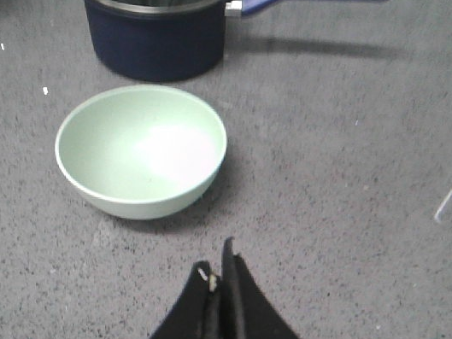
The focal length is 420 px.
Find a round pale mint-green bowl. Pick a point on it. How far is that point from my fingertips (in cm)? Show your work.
Where the fingertips would meet: pixel (222, 292), depth ≈ 11.7 cm
Round pale mint-green bowl: pixel (142, 149), depth ≈ 39.7 cm
Ahead = object depth - fingertip depth = 39.7 - 11.7 = 28.0 cm
Right of the fingertips ≈ -6.9 cm
Down from the fingertips ≈ -5.8 cm
Total distance = sqrt(ahead^2 + right^2 + down^2) = sqrt(28.0^2 + (-6.9)^2 + (-5.8)^2) = 29.4 cm
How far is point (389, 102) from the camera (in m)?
0.463
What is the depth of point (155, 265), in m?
0.323
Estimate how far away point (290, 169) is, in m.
0.393
